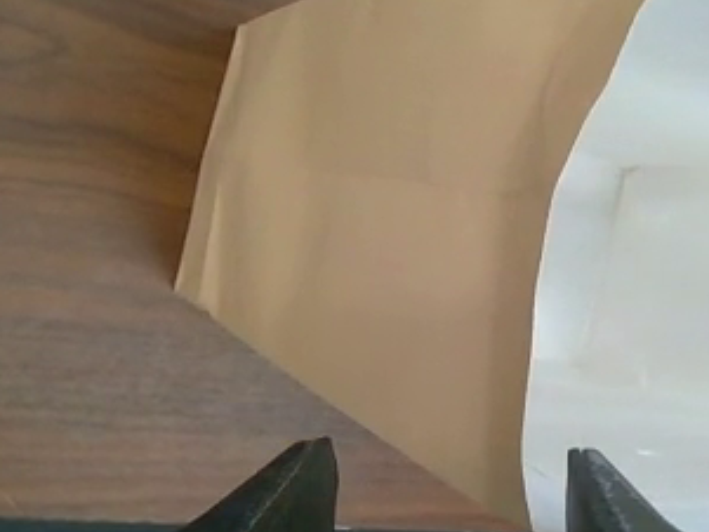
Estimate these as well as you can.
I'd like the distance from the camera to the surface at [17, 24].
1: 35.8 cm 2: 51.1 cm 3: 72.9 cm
1
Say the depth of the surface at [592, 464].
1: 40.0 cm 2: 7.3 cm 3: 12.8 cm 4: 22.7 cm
3
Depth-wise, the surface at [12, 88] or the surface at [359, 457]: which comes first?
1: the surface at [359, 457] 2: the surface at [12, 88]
2
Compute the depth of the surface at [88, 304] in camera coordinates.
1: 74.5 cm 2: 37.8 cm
2
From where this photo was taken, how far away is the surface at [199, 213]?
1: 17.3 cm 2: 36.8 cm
2
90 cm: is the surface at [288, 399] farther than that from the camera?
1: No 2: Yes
1
